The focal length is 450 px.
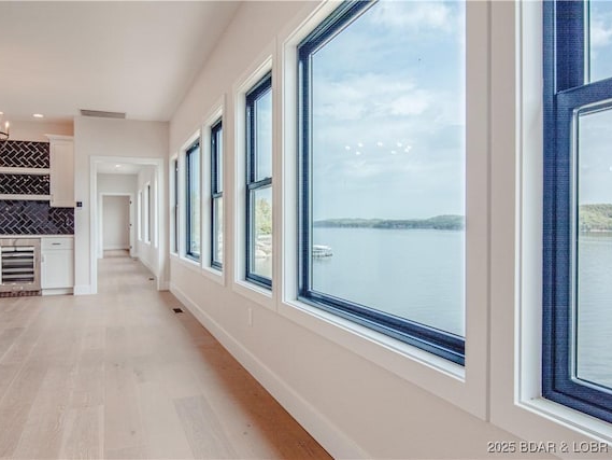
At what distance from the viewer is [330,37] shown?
2.36m

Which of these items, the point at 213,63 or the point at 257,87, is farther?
the point at 213,63

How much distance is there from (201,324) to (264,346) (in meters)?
2.05

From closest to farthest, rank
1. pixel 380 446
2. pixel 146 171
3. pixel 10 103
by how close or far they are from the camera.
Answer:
pixel 380 446 < pixel 10 103 < pixel 146 171

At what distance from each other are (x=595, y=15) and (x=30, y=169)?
25.6ft

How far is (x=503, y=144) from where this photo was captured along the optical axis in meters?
1.19

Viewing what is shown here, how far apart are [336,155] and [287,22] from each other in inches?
34.5

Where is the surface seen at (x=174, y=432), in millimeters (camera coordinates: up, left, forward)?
(-1059, 688, 2320)

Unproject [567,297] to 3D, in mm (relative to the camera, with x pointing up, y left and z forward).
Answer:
(-173, -666, 1151)

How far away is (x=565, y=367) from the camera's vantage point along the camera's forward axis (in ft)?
3.79

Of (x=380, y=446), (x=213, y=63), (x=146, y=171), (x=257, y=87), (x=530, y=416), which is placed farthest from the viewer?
(x=146, y=171)

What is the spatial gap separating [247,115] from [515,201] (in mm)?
2799

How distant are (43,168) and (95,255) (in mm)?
1653

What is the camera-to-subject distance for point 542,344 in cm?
117

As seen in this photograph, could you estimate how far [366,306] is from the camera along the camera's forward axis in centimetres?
208

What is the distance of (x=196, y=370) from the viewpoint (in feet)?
11.0

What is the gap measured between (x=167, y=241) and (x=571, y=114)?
707 centimetres

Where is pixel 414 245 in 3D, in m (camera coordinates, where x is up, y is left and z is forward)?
(-0.06, -0.43, 1.78)

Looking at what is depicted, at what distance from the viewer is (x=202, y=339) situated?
168 inches

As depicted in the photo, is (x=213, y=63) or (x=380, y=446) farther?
(x=213, y=63)

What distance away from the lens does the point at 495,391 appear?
121 centimetres

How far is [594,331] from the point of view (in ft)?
3.67

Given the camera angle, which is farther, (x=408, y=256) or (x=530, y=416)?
(x=408, y=256)
